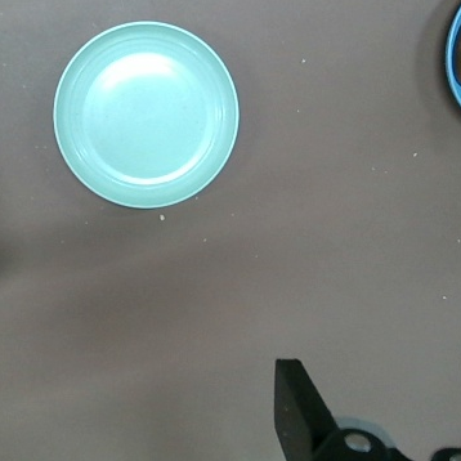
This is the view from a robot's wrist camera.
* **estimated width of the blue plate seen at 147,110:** 19.7 cm
